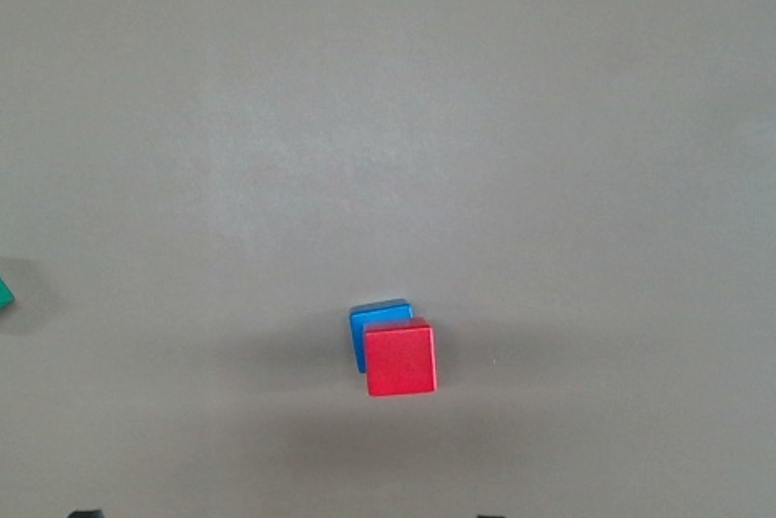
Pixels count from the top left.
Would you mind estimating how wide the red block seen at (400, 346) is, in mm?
About 48 millimeters across.
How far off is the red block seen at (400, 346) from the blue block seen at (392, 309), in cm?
The distance is about 6.3 centimeters.
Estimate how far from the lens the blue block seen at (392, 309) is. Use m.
Somewhere near 0.506 meters.
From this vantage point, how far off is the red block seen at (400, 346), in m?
Its depth is about 0.448 meters.
